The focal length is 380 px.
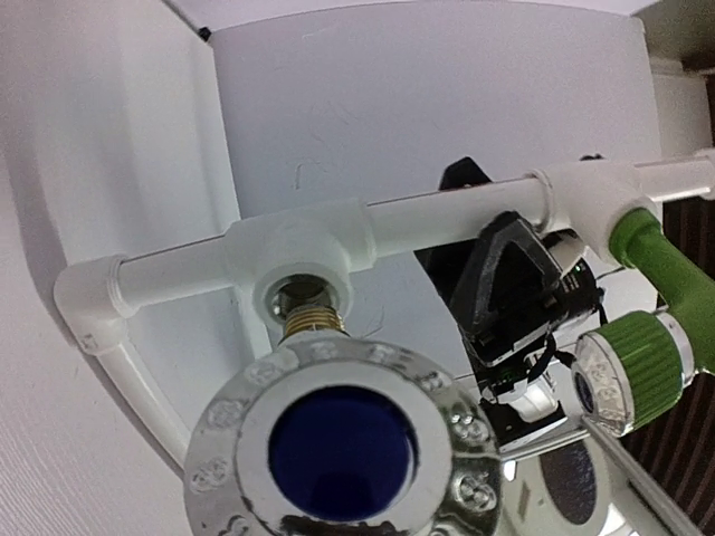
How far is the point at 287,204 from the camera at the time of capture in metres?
0.667

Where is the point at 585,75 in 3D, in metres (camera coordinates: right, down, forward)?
(0.510, -0.398, 0.640)

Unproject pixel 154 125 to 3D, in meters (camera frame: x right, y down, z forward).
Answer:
(-0.191, -0.134, 0.328)

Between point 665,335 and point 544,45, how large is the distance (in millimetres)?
769

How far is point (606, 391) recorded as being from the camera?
9.2 cm

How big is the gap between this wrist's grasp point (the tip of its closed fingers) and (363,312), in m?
0.640

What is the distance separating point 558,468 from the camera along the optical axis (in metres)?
2.926

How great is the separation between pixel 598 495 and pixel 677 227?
222.4cm

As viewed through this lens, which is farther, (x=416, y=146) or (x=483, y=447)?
(x=416, y=146)

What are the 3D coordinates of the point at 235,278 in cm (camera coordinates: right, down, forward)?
(-4.7, 0.7, 15.6)

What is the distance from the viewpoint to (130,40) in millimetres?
275

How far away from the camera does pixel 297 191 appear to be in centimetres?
66.3

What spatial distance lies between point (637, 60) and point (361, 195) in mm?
753

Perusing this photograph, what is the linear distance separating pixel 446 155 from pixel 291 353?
2.122ft

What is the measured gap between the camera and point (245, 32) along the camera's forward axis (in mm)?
587

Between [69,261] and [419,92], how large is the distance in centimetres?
61.9

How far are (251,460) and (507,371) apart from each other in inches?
11.51

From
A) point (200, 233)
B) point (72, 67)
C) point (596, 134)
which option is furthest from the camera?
point (596, 134)

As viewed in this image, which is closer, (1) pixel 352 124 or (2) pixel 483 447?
(2) pixel 483 447

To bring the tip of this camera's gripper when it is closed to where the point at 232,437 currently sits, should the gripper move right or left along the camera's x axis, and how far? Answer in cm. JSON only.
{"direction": "left", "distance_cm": 2.7}

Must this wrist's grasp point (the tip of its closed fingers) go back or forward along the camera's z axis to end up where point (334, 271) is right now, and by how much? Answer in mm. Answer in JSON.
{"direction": "forward", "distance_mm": 44}

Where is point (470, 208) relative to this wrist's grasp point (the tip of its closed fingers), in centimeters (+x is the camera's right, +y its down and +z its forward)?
(5.4, -7.5, 6.7)

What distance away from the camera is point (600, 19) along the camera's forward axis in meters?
0.606

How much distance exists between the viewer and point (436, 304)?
73.6cm

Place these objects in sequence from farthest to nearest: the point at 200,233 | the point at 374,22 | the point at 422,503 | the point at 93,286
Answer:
the point at 374,22 → the point at 200,233 → the point at 93,286 → the point at 422,503

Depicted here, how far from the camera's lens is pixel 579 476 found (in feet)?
8.425

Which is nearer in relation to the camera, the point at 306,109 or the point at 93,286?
the point at 93,286
